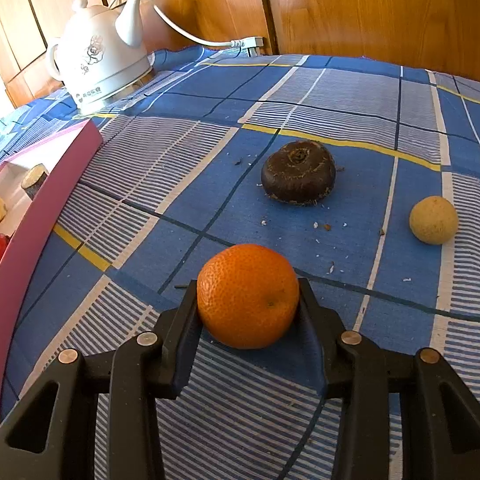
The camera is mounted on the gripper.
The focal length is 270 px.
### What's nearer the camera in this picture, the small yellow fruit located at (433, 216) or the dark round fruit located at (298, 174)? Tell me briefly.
It's the small yellow fruit.

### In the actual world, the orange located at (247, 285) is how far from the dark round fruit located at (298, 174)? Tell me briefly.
Roughly 3.0 in.

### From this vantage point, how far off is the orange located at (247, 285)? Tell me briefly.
I'd say 3.6 in.

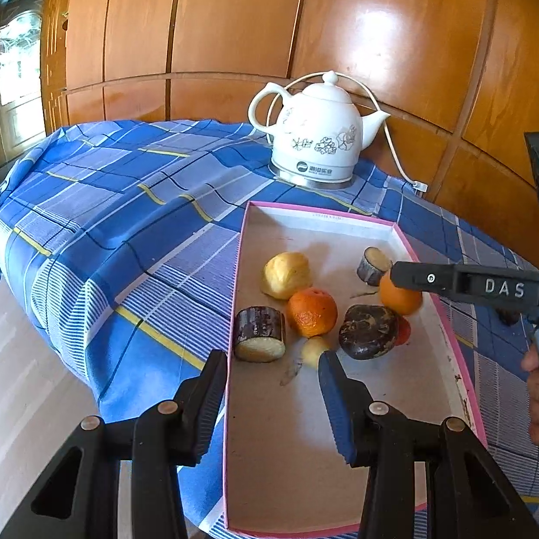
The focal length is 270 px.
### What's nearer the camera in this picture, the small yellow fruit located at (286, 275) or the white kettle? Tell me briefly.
It's the small yellow fruit.

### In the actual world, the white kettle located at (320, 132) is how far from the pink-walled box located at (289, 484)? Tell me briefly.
Roughly 16.3 in.

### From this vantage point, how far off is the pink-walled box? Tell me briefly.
I'd say 5.1 in.

